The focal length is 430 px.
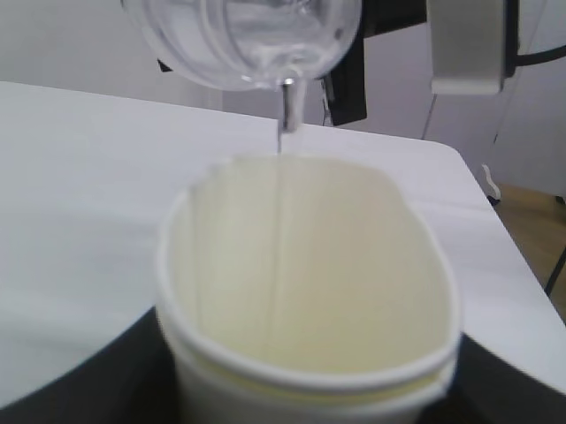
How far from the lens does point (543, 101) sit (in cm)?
144.5

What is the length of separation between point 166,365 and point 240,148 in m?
0.369

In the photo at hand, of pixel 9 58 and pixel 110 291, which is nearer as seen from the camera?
pixel 110 291

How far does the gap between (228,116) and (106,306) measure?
0.322 meters

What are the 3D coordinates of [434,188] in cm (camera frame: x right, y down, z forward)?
(13.9, -0.8, 40.1)

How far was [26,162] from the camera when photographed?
14.55 inches

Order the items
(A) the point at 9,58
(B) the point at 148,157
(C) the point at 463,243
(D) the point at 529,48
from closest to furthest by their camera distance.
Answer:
(C) the point at 463,243, (B) the point at 148,157, (A) the point at 9,58, (D) the point at 529,48

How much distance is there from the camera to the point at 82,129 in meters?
0.439

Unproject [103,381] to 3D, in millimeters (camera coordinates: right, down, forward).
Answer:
(-29, 29, 70)

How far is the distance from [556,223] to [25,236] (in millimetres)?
1610

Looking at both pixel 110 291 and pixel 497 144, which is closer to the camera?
pixel 110 291

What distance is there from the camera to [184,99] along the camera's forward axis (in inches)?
41.97

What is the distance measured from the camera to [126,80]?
2.701ft

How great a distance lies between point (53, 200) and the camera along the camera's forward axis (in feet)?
1.062

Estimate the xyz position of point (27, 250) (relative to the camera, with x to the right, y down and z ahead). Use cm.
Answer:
(-15.8, 3.3, 27.2)

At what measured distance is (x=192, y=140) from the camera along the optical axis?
44.5cm

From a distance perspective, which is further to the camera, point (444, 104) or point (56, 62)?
point (444, 104)

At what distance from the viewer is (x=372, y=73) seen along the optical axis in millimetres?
1390

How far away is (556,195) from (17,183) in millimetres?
1776

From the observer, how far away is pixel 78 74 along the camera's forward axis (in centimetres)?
70.1

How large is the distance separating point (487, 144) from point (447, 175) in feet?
4.051

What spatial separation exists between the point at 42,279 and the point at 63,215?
0.221 feet

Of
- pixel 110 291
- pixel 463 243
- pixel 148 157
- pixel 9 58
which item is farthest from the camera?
pixel 9 58
